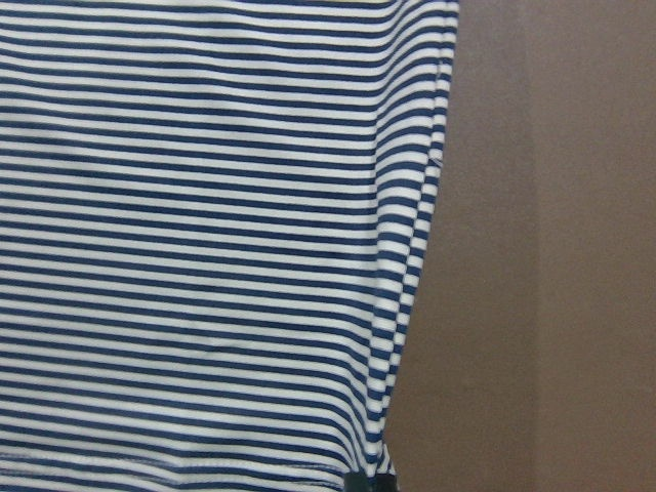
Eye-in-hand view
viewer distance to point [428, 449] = 19.8 cm
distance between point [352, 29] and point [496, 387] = 16.5 cm
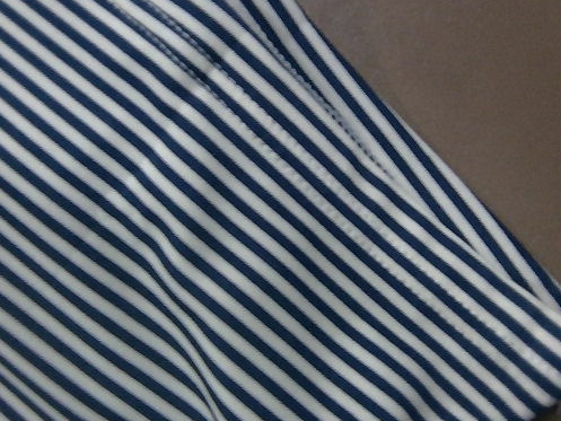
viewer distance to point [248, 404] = 15.1 cm
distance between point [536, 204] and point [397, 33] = 6.8 cm
